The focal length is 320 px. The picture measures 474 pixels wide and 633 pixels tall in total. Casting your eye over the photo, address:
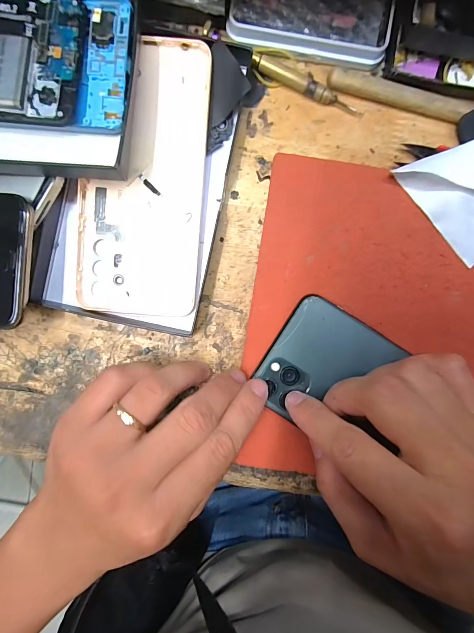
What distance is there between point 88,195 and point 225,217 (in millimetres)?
86

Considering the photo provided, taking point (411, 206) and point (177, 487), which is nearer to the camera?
point (177, 487)

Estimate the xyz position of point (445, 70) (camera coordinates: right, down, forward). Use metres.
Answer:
(0.131, -0.154, 0.202)

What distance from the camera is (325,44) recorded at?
0.631 feet

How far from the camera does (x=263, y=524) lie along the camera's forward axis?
1.145 ft

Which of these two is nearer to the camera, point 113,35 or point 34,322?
point 113,35

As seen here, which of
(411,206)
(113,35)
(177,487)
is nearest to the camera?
(177,487)

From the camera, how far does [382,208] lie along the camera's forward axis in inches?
8.02

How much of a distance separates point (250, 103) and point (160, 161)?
0.07 m

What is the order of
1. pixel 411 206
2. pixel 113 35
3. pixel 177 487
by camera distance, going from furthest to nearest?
1. pixel 411 206
2. pixel 113 35
3. pixel 177 487

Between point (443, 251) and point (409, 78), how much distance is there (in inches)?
4.18

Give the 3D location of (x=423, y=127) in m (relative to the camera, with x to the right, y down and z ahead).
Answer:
(0.120, -0.122, 0.208)

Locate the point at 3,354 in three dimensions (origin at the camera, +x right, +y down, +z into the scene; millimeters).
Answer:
(-151, 24, 208)

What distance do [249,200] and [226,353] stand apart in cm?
10.1

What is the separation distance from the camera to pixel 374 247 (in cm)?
20.6

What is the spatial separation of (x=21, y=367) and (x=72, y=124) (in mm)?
150

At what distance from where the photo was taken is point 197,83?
19.3 cm

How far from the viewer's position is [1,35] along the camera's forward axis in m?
0.17

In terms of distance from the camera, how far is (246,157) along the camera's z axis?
20.8cm

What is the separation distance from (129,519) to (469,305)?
228 mm

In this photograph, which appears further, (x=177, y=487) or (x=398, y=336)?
(x=398, y=336)

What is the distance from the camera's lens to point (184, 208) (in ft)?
0.66

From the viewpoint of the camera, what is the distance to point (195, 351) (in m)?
0.21
